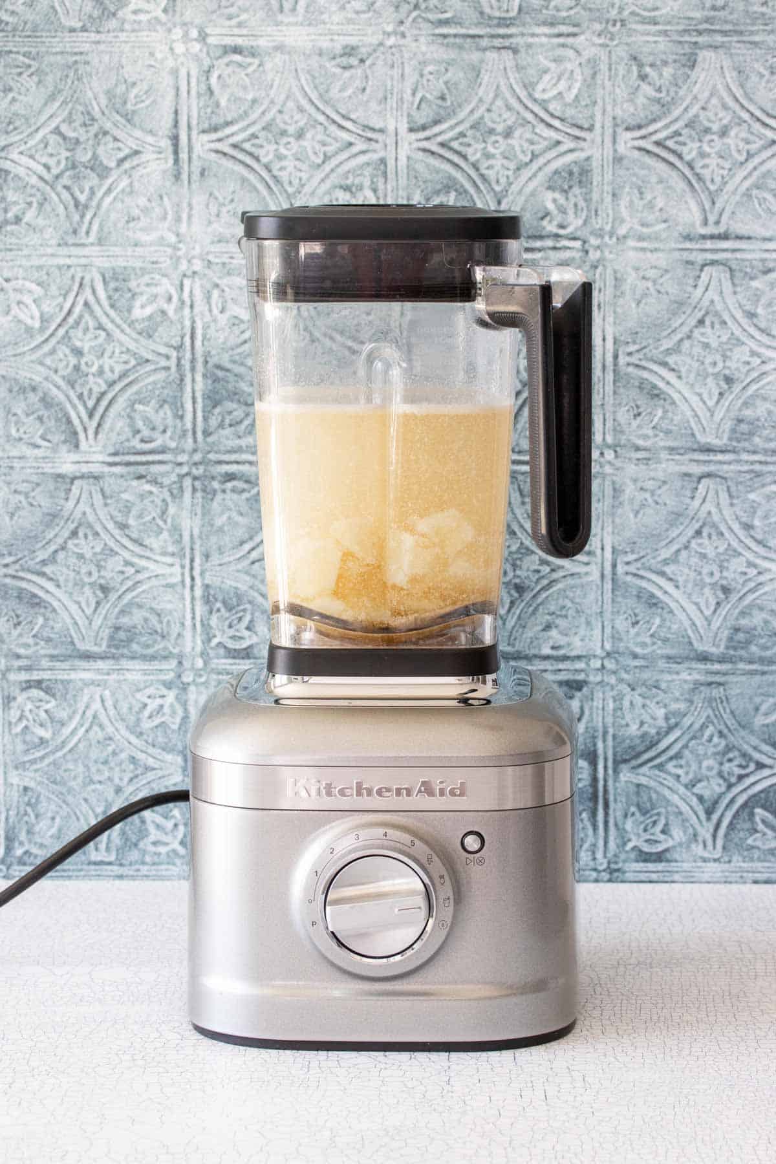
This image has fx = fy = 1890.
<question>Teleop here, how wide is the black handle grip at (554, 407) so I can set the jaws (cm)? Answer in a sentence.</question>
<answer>The black handle grip at (554, 407) is roughly 3.2 cm across.</answer>
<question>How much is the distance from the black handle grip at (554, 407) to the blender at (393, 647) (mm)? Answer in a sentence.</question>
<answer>The straight-line distance between the black handle grip at (554, 407) and the blender at (393, 647) is 148 mm.</answer>
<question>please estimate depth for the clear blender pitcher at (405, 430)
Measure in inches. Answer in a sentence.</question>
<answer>In camera coordinates, the clear blender pitcher at (405, 430) has a depth of 38.0 in.</answer>
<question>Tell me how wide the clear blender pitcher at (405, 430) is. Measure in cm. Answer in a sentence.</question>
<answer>In reality, the clear blender pitcher at (405, 430) is 17.1 cm wide.</answer>
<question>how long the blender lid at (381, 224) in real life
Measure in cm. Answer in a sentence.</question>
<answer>Taking its longest dimension, the blender lid at (381, 224) measures about 13.6 cm.</answer>
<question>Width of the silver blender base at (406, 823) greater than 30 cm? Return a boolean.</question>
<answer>False</answer>
